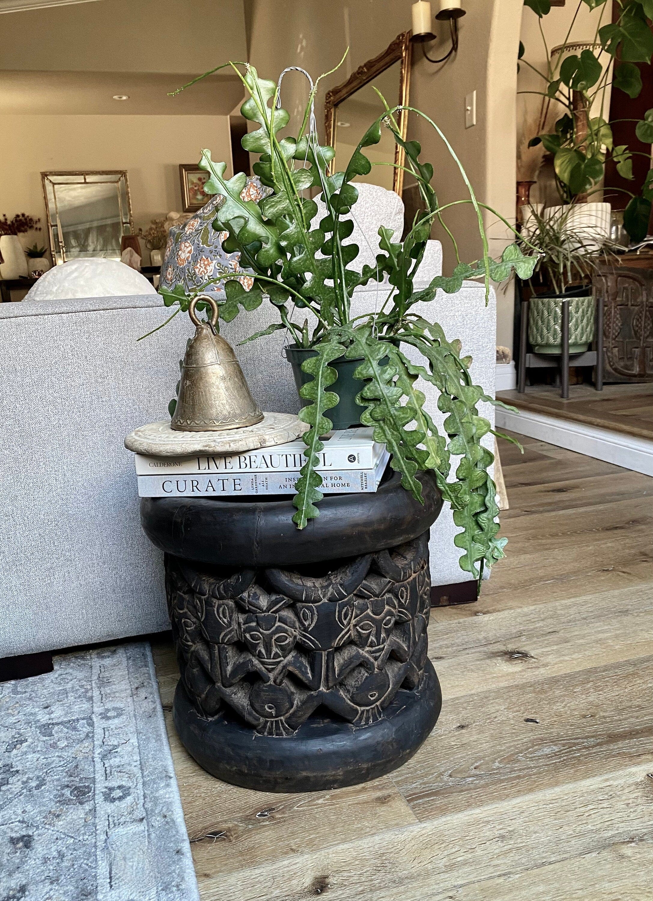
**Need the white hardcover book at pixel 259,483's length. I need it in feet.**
1 foot

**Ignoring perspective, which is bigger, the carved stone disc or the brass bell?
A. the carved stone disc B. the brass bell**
A

